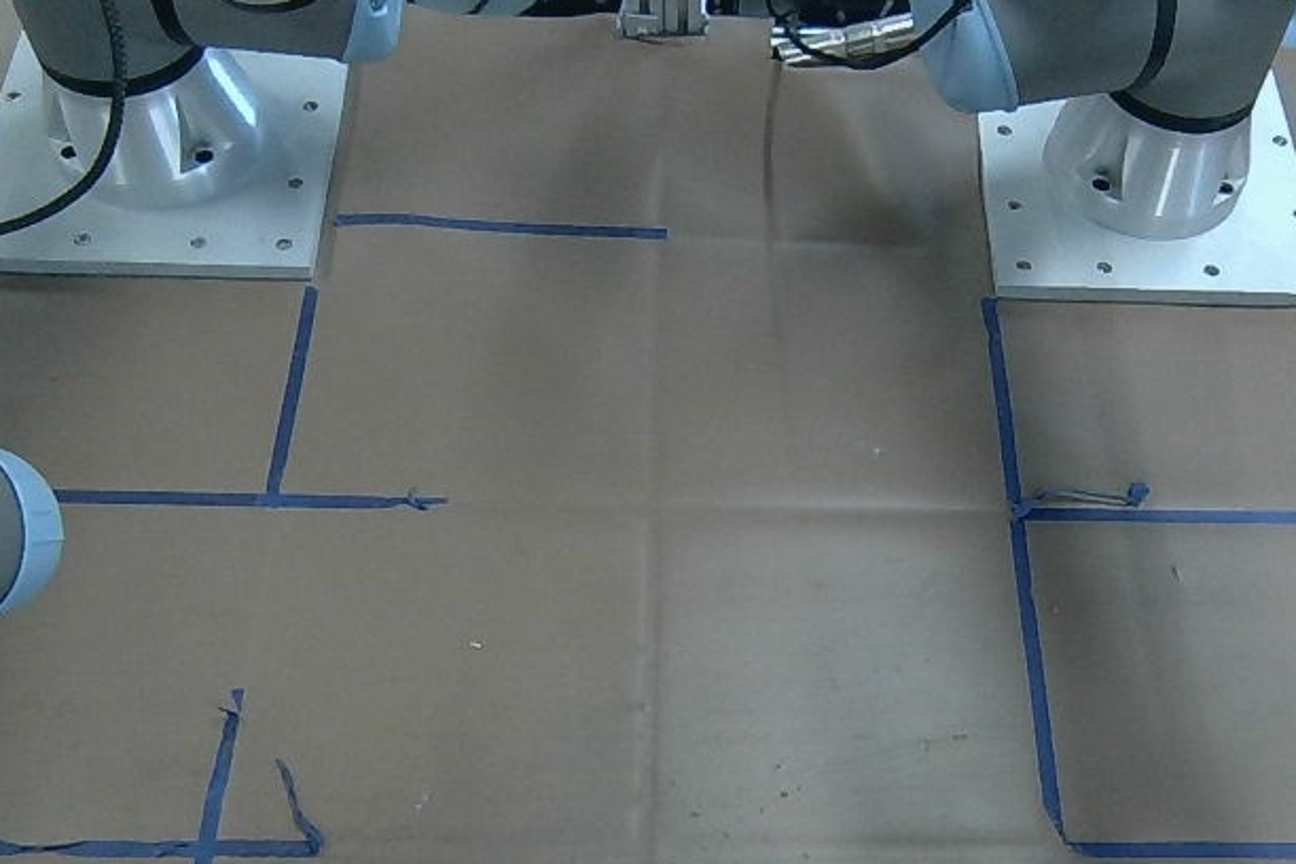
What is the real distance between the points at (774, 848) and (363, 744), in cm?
25.3
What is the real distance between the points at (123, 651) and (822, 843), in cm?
44.2
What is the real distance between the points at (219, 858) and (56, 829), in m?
0.095
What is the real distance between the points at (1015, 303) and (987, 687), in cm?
32.4
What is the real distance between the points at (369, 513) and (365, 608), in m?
0.068
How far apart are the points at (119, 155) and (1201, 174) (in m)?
0.773
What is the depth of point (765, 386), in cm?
103.0
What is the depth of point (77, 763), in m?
0.863
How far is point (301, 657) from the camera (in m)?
0.905
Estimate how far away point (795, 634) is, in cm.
93.5
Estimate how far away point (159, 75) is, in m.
1.001
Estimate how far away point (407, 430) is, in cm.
99.6
